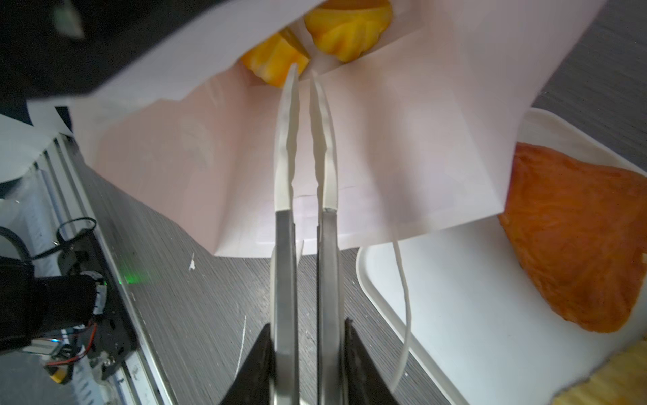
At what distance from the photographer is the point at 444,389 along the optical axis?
0.186 meters

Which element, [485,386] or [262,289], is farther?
[262,289]

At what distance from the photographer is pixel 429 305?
0.679 feet

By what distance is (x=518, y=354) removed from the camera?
18.3cm

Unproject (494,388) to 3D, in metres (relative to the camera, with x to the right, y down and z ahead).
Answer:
(0.151, 0.140, 0.184)

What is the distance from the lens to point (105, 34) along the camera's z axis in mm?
55

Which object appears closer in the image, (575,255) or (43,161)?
(575,255)

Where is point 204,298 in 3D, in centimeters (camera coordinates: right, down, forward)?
(-13.0, 10.8, 28.0)

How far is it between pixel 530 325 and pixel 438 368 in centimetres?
8.0

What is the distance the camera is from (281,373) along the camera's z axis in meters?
0.073

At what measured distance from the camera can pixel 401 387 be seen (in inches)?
8.04

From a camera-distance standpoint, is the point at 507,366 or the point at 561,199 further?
the point at 507,366

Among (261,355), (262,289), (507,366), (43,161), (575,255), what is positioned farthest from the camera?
(43,161)

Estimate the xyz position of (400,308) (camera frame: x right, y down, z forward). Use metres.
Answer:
(0.086, 0.092, 0.214)

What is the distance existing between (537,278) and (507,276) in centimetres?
2.4

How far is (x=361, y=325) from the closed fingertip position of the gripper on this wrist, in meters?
0.151

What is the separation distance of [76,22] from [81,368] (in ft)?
1.447

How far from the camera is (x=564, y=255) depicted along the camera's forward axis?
0.156 meters

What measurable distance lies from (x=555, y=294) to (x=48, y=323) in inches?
19.51

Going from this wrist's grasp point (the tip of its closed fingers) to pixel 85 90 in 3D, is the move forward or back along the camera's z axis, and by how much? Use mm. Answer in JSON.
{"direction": "back", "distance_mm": 36}

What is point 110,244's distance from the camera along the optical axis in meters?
0.343

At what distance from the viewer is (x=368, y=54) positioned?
0.213 meters

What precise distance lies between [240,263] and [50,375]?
13.22 inches

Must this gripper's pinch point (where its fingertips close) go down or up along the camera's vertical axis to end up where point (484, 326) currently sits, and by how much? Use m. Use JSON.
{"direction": "down", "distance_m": 0.047}

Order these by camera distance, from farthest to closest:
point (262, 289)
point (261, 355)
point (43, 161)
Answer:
1. point (43, 161)
2. point (262, 289)
3. point (261, 355)

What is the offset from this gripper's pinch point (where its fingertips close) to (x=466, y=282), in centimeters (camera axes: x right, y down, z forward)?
(14.1, 1.5, 10.8)

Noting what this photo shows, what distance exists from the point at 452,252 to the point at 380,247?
0.064 metres
